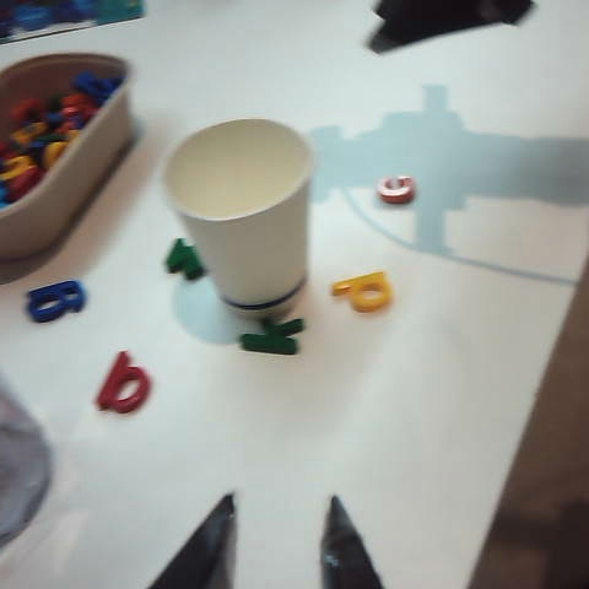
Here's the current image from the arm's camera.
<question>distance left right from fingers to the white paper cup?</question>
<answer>Left 44 millimetres.</answer>
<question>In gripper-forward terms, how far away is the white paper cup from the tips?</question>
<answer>226 millimetres.</answer>
